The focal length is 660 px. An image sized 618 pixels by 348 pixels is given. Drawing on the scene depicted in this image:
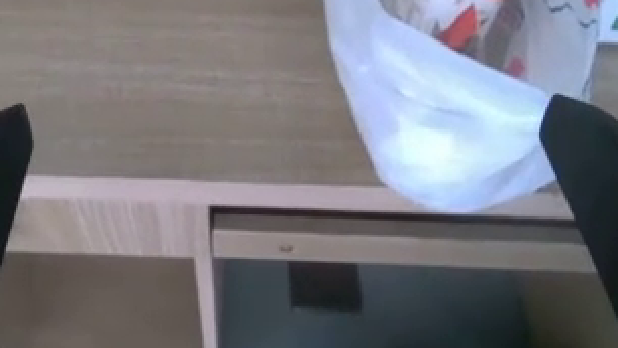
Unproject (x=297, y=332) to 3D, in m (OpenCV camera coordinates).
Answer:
(-0.020, 0.252, 1.081)

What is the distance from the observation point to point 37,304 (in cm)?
92.0

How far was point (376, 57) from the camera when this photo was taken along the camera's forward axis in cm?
33.0

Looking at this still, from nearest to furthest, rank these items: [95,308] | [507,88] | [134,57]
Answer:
[507,88] < [134,57] < [95,308]

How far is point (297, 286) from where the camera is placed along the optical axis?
1107 mm

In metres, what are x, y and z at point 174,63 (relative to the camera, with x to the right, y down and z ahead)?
(-0.088, -0.071, 0.433)

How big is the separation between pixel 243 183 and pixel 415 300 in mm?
795

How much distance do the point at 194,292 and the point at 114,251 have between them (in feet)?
1.55

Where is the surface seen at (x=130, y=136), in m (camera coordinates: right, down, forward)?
(-0.109, -0.022, 0.399)

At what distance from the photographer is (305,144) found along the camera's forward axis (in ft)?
1.35

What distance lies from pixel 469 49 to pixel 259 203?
15.9cm

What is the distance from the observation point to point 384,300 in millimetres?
1127

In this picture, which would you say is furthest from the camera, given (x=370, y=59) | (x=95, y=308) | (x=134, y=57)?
(x=95, y=308)

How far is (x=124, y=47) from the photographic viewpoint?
0.43 m

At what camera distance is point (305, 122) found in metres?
0.42

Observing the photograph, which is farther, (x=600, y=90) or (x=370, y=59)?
(x=600, y=90)

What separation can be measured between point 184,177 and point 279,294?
2.452 feet

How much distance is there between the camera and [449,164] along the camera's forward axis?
336 millimetres

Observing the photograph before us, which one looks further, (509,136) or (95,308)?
(95,308)

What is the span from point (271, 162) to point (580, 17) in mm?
179

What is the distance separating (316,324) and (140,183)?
2.459 ft

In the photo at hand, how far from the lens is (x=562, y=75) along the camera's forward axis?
1.137 ft

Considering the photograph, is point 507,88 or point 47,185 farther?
point 47,185
